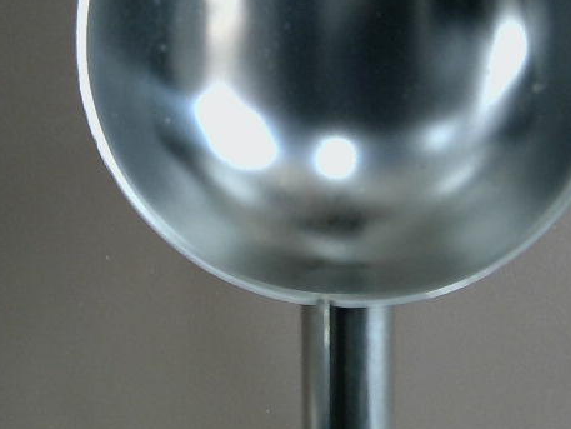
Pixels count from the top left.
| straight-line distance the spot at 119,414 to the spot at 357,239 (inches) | 7 |
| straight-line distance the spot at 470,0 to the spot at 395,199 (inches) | 2 |
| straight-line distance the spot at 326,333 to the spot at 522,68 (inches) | 3 |
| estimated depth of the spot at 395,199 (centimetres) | 14 |
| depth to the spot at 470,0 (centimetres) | 14 |
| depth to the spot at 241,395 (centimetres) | 26 |
